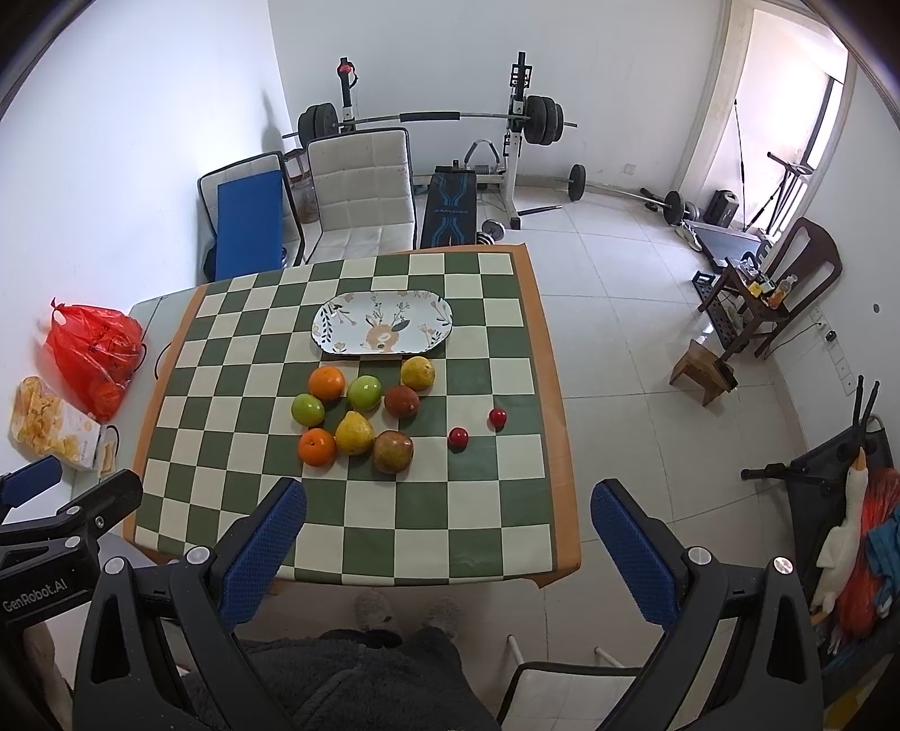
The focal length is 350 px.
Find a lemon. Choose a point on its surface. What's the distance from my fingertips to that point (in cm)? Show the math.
Where the fingertips would meet: at (449, 476), depth ~ 12.9 cm
Lemon: at (417, 374), depth ~ 56.7 cm
Ahead = object depth - fingertip depth = 56.7 - 12.9 = 43.8 cm
Right of the fingertips ~ -4.9 cm
Down from the fingertips ~ -4.8 cm
Straight-line distance = sqrt(ahead**2 + right**2 + down**2) = sqrt(43.8**2 + (-4.9)**2 + (-4.8)**2) = 44.3 cm
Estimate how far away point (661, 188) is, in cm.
217.5
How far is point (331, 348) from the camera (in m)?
0.633
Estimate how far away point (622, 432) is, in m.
1.322
